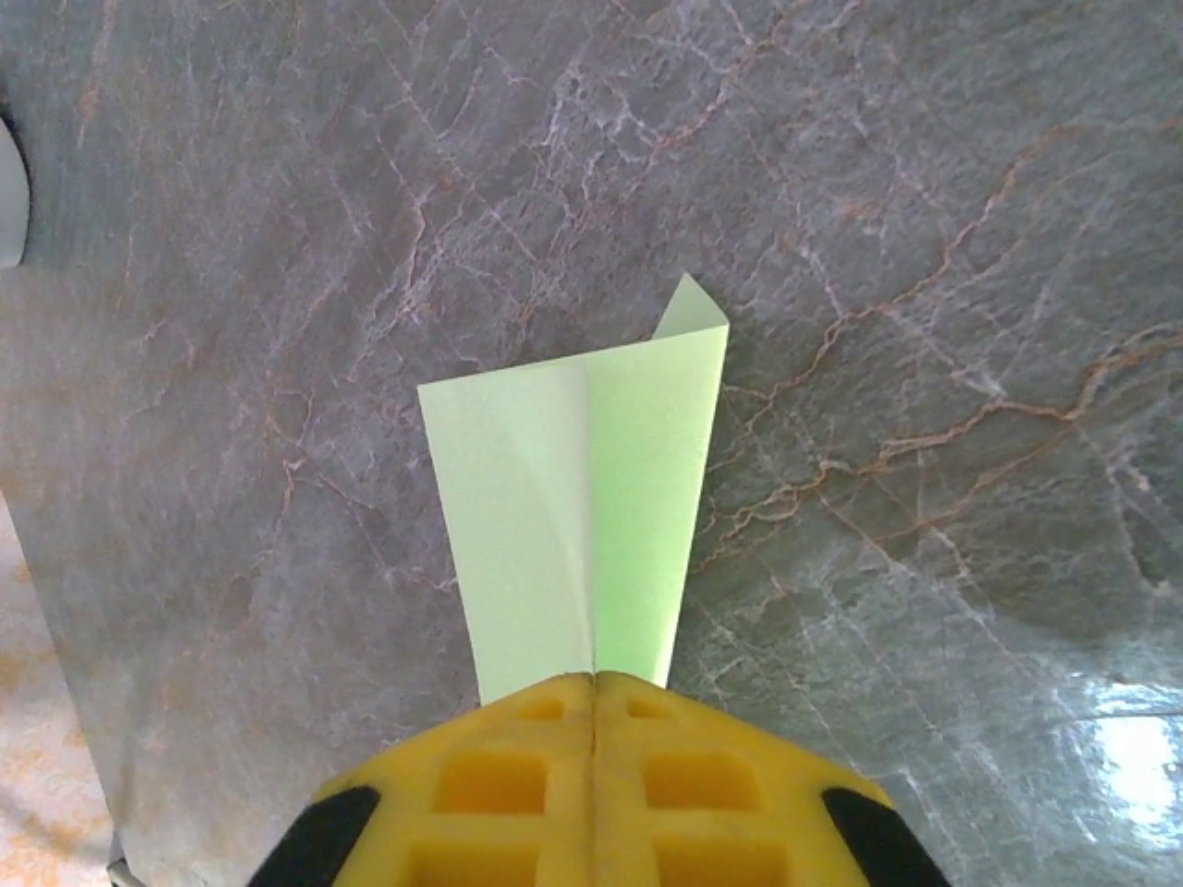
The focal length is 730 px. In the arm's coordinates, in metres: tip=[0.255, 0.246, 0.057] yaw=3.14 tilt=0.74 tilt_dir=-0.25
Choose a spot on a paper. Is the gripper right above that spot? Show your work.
Paper: at (568, 461)
Going straight down, the gripper lands at: (763, 591)
Gap right in the picture ≈ -0.042 m
Gap up in the picture ≈ 0.015 m
Picture right, in the arm's axes = (cos(yaw), sin(yaw)) = (cos(3.14), sin(3.14)) = (-1.000, 0.002)
Picture up, in the arm's axes = (-sin(yaw), cos(yaw)) = (-0.002, -1.000)
Move = gap right × picture right + gap up × picture up = -0.042 × (-1.000, 0.002) + 0.015 × (-0.002, -1.000) = (0.042, -0.015) m
New position = tip + move = (0.255, 0.246) + (0.042, -0.015) = (0.297, 0.231) m
Distance to move = √(0.042² + (-0.015)²) = 0.045 m
Lined up (within 0.02 m)? 0.045 ≥ 0.02, so no
